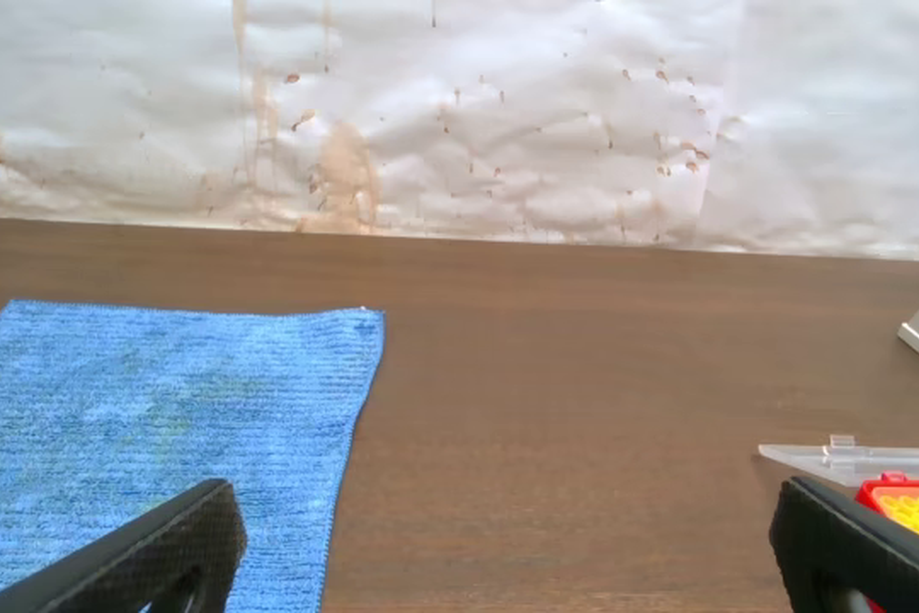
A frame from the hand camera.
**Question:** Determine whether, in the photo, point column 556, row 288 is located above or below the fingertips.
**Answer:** Above.

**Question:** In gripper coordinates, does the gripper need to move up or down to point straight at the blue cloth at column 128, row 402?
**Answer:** Down.

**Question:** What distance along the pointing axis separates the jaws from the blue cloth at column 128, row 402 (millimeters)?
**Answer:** 200 millimeters.

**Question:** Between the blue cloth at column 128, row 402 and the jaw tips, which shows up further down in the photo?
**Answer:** The jaw tips.

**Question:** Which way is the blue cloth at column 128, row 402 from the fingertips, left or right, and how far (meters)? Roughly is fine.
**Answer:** 0.25 meters left.

